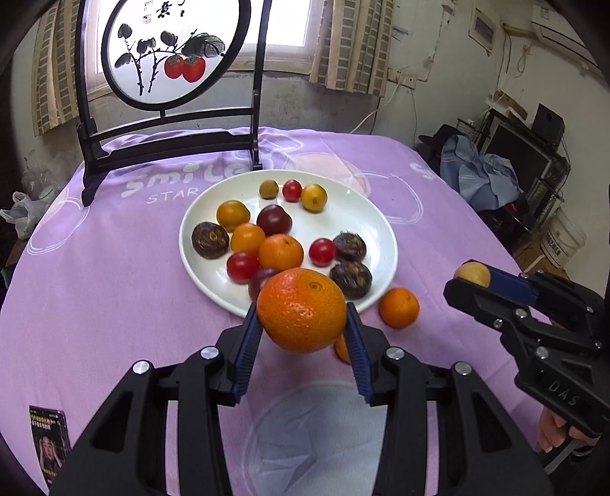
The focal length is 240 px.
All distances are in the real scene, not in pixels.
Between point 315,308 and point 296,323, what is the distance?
0.41 inches

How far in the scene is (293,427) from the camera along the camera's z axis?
152 mm

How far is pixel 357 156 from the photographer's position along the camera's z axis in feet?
1.539

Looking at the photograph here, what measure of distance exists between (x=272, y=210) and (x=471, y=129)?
1.422 meters

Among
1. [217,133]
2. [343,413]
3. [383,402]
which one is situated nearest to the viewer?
[383,402]

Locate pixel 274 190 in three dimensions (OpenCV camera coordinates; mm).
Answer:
(-39, -88, 331)

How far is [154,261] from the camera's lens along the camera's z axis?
23.9 centimetres

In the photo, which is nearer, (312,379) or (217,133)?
(312,379)

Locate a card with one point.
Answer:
[50,439]

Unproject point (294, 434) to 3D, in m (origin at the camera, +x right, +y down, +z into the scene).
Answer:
(-0.005, 0.148, 0.148)

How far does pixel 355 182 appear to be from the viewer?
15.52 inches

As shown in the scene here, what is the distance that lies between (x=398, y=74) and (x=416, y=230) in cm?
104.0

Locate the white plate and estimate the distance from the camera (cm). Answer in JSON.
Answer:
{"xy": [374, 214], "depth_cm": 31.2}

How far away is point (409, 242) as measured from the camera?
318 mm

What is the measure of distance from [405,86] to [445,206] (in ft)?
3.112

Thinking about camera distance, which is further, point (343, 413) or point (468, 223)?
point (468, 223)

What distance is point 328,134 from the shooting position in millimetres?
531

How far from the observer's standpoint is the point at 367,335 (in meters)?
0.091

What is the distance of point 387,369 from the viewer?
7.2cm
